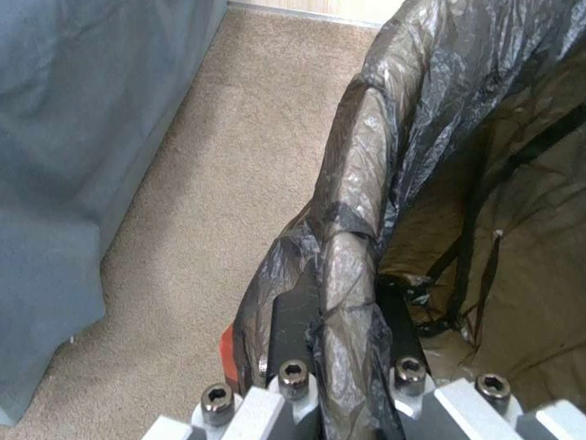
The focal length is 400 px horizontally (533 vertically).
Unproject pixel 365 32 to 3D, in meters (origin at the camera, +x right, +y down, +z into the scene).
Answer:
(0.163, -0.317, 0.907)

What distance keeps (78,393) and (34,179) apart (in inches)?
8.76

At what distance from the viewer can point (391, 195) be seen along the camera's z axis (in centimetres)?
13.3

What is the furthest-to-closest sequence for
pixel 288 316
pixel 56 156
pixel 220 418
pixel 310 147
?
1. pixel 310 147
2. pixel 56 156
3. pixel 288 316
4. pixel 220 418

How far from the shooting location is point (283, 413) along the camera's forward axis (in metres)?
0.085

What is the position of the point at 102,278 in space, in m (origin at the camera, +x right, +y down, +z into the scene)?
(-0.270, 0.062, 0.563)

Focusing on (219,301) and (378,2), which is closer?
(219,301)

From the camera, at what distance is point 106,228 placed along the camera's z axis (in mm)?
546

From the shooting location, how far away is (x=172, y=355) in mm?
501

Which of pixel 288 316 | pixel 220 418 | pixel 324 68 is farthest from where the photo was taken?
pixel 324 68

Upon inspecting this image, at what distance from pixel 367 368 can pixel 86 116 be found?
409 millimetres

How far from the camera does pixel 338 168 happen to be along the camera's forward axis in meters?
0.122

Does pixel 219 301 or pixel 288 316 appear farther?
pixel 219 301

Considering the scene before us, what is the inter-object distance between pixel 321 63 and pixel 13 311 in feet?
2.191

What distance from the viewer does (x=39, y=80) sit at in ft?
1.172

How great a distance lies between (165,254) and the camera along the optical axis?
1.917ft

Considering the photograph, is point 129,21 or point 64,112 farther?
point 129,21

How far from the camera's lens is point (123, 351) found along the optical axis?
1.652 ft

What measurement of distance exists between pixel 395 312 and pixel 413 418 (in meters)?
0.032

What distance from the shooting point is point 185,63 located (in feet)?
1.975

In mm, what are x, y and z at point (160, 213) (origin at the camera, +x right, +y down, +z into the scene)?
(-207, -8, 626)

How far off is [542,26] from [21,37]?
1.262ft
